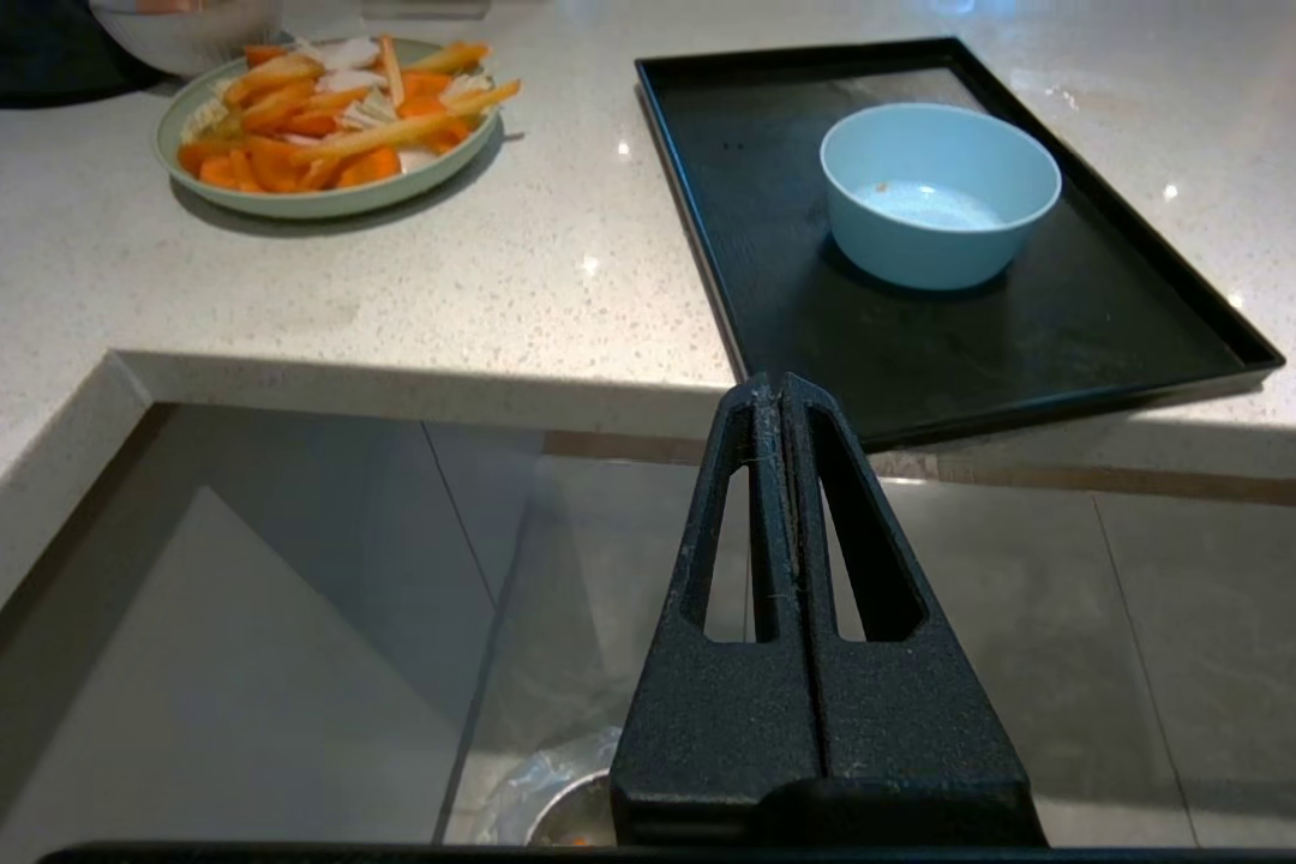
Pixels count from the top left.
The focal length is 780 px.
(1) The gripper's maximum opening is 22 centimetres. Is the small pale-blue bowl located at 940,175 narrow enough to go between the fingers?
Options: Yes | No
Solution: Yes
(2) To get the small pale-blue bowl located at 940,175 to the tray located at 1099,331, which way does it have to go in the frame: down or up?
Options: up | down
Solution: down
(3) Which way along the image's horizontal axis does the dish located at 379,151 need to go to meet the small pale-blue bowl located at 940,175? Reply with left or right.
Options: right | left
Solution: right
